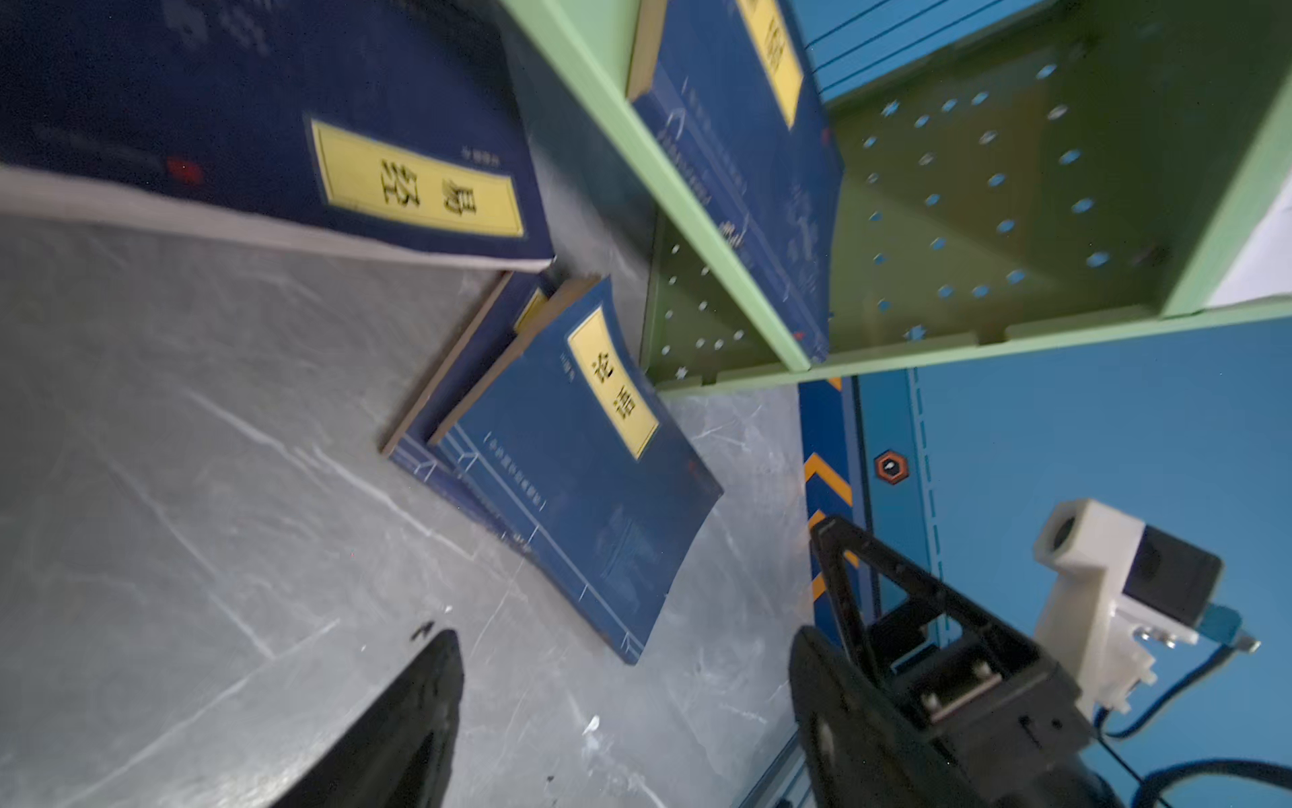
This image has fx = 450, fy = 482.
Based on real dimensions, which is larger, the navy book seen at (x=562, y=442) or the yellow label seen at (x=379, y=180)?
the navy book
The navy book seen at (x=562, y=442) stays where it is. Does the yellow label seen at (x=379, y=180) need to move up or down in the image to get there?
down
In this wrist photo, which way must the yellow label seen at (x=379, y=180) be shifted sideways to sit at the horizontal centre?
right
